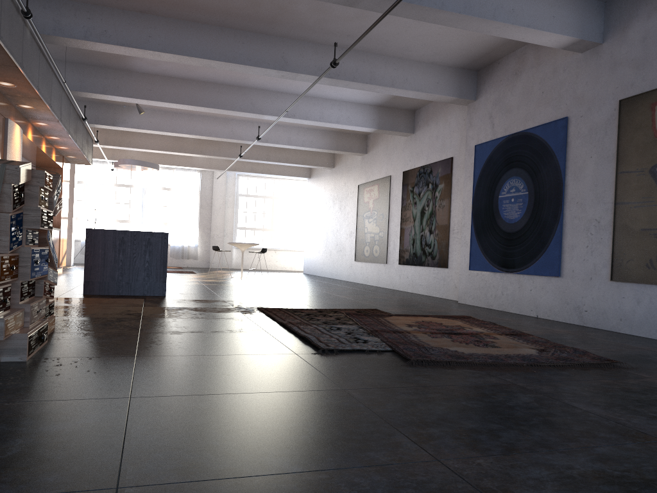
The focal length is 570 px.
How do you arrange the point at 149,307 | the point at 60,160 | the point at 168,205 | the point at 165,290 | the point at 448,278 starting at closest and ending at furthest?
1. the point at 149,307
2. the point at 165,290
3. the point at 448,278
4. the point at 60,160
5. the point at 168,205

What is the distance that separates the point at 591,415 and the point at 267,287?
927 cm

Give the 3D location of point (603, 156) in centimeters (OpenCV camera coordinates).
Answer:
(303, -123, 686)

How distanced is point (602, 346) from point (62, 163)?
39.9ft

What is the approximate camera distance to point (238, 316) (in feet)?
20.8

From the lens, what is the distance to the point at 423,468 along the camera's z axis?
2.01m

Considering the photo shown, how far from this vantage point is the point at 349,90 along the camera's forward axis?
11155 mm

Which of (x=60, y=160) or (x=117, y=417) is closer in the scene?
(x=117, y=417)

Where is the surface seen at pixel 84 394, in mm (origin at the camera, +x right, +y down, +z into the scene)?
(-1320, 667, 2797)

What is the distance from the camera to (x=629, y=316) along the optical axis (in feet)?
21.0

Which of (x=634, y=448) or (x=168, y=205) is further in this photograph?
(x=168, y=205)

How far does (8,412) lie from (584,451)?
2.43m

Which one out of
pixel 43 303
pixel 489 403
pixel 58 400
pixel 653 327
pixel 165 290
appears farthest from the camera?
pixel 165 290

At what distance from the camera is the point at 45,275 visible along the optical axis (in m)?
4.39

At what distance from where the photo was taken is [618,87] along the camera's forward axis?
6676 mm

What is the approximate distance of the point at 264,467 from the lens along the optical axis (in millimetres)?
1955

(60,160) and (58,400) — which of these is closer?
(58,400)

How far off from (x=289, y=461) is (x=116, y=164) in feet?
44.5

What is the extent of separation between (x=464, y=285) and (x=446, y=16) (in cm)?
475

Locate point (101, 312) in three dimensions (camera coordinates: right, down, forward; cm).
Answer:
(-273, 58, 619)

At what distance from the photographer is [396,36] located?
8.32 metres

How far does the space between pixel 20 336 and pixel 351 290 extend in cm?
878

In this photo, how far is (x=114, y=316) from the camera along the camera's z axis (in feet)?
19.2
